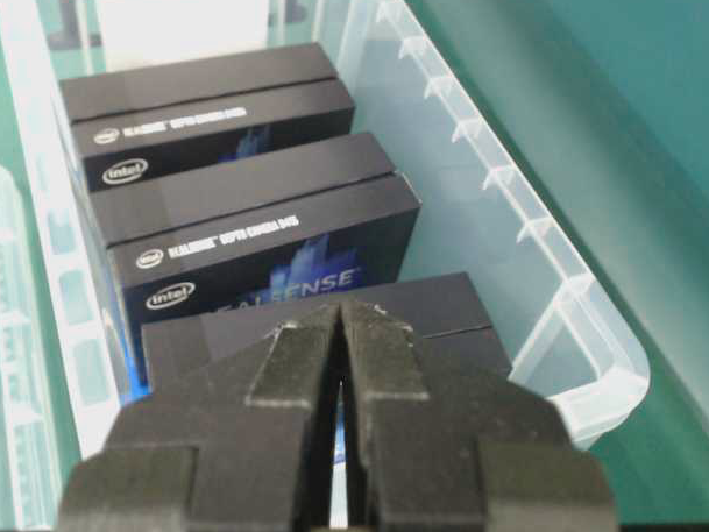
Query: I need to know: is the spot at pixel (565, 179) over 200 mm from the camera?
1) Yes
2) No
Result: 1) Yes
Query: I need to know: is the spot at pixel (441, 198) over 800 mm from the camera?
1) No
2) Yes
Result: 1) No
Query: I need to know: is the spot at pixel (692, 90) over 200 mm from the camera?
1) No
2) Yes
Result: 2) Yes
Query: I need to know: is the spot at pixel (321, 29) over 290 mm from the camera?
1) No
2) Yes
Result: 2) Yes
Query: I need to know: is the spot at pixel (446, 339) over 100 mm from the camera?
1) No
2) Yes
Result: 2) Yes
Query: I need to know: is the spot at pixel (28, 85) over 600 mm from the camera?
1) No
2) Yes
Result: 1) No
